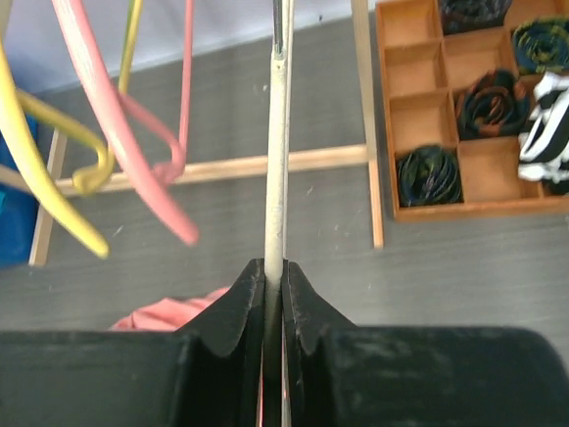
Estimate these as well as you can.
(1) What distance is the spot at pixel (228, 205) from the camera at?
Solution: Approximately 0.625 m.
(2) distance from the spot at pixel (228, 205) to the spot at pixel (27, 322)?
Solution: roughly 0.417 m
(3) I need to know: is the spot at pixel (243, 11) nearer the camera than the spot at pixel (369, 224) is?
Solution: no
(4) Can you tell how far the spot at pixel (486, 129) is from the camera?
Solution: Estimated at 0.491 m.
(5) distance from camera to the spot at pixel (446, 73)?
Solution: It's roughly 0.547 m from the lens.
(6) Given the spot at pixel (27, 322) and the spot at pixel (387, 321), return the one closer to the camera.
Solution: The spot at pixel (387, 321) is in front.
